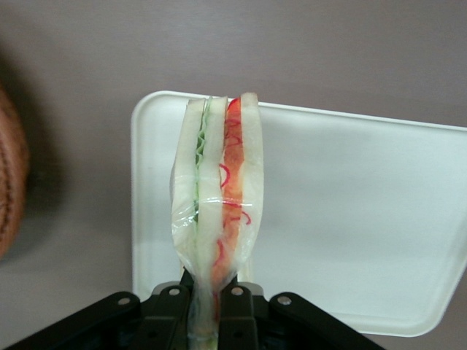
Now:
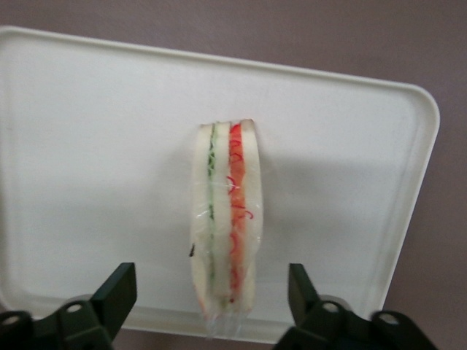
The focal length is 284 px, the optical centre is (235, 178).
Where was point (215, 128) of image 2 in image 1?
moved
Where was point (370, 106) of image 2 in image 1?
[455, 146]
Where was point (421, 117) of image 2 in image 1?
out of view
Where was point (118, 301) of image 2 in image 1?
on the gripper
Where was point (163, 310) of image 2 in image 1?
hidden
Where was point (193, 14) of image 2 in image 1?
[316, 75]
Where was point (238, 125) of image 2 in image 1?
moved
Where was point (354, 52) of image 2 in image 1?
[448, 103]
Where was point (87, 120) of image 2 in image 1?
hidden
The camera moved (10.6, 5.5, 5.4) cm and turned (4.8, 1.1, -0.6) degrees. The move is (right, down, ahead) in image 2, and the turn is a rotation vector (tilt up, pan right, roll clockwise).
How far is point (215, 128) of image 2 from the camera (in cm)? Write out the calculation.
Same point in image 1: it moved, so can't triangulate
Depth ~ 22.5 cm
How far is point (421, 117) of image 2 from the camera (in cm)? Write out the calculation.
Same point in image 1: out of view, so can't triangulate
Depth ~ 24.2 cm
